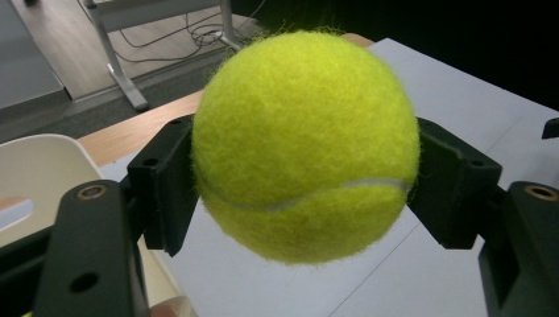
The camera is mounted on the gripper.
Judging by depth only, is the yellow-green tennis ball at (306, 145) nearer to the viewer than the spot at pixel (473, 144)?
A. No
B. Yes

B.

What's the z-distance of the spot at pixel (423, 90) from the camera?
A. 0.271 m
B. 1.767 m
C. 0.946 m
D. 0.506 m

D.

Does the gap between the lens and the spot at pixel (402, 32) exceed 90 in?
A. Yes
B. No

B.

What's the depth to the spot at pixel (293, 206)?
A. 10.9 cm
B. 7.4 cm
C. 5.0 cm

B.

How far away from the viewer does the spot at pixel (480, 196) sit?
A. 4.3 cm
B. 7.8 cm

B.

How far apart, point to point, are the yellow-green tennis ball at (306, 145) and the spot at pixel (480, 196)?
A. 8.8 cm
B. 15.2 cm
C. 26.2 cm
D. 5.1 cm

D.

